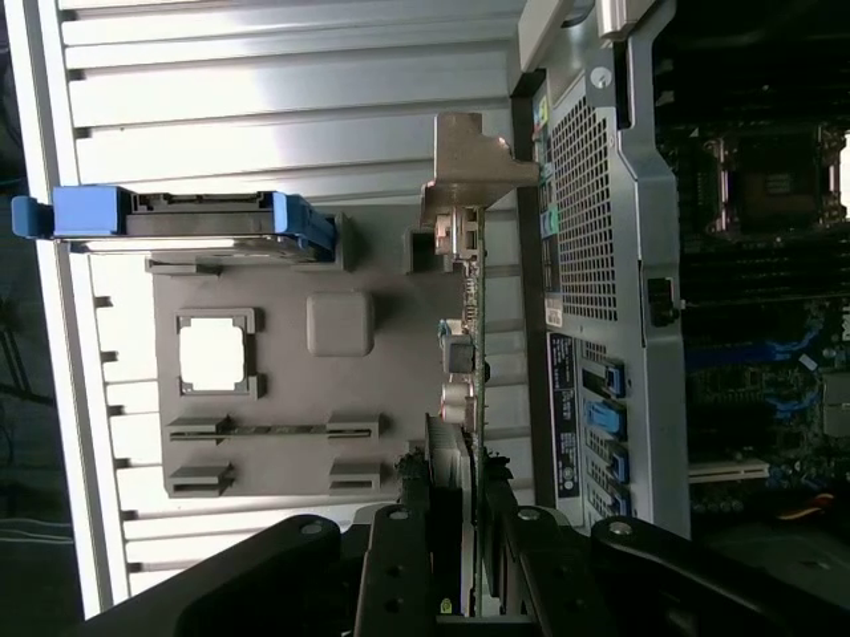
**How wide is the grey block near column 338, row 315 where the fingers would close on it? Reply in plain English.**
From the image, the width of the grey block near column 338, row 315 is estimated at 2.9 cm.

